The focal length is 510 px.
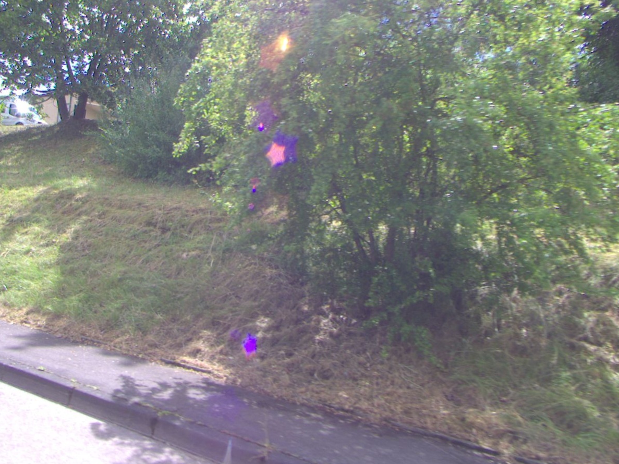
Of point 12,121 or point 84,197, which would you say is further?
point 12,121

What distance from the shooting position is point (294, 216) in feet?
20.4

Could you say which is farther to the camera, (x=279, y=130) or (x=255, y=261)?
(x=255, y=261)

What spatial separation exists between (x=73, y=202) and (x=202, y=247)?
14.5 feet

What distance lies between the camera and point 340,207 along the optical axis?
22.9ft

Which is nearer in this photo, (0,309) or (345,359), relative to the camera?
(345,359)

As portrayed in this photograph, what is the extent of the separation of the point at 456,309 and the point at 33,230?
850cm

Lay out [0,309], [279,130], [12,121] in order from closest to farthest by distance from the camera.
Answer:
1. [279,130]
2. [0,309]
3. [12,121]

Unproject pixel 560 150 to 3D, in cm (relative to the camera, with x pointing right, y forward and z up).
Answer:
(219, 493, 68)

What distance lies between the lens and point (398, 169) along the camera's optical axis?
625cm

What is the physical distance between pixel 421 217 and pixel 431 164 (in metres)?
1.51

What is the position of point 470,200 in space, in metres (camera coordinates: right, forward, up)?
(1.61, 5.54, 0.30)

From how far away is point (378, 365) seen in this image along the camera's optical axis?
5.83 m

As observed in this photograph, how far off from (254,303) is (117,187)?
6827 mm

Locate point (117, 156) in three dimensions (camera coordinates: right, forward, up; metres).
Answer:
(-5.89, 15.31, 2.23)

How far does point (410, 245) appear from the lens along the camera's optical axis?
21.2ft

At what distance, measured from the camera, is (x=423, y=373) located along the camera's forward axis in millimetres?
5635

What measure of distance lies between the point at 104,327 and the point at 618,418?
19.3 feet

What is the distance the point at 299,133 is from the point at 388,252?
2828mm

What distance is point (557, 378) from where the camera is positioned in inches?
213

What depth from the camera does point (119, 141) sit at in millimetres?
15796

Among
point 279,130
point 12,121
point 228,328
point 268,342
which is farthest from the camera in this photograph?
point 12,121

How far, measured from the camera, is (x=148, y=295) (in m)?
7.49
